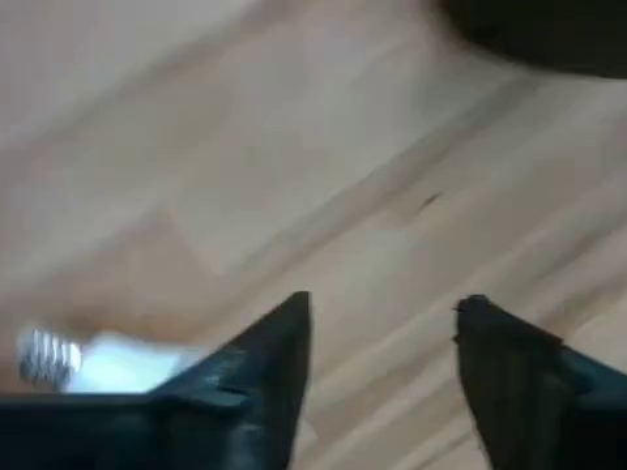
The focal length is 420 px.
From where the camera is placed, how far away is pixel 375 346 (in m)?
0.237

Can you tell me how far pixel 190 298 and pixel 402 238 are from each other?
10.9cm

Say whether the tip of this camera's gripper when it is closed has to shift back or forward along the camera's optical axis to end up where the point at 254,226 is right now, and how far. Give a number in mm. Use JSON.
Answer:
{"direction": "forward", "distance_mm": 91}

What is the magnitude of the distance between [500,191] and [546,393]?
0.183 meters

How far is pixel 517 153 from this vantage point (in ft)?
0.717

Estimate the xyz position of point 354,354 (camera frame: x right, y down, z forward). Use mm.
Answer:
(24, 67, 236)

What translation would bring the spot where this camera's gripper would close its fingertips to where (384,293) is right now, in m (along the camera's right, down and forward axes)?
(0.020, 0.012, 0.119)

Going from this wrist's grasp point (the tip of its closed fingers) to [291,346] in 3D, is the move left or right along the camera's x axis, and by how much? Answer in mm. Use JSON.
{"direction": "left", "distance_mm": 23}

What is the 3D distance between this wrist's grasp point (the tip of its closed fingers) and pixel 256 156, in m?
0.107

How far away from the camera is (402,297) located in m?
0.231

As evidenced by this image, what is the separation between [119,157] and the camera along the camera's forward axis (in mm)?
178

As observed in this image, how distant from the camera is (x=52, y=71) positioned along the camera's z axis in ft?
0.536

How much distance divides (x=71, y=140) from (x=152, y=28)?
54mm

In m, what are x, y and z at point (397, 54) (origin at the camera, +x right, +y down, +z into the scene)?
(0.038, -0.081, 0.188)

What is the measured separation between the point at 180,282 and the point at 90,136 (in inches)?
2.82

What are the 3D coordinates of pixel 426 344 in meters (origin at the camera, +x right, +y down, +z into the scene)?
(0.067, 0.065, 0.246)

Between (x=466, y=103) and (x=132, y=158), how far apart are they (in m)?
0.155

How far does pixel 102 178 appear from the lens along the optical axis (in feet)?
0.587

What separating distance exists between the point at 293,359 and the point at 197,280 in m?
0.130

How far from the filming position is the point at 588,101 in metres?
0.218

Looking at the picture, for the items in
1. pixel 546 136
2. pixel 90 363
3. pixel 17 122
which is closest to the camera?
pixel 17 122

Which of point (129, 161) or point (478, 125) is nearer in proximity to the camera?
point (129, 161)

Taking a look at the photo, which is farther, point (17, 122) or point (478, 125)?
point (478, 125)

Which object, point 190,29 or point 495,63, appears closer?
point 190,29

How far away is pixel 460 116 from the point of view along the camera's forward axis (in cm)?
20.4

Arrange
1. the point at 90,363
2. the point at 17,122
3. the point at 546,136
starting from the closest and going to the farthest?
the point at 17,122, the point at 90,363, the point at 546,136

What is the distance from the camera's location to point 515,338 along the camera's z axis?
73 mm
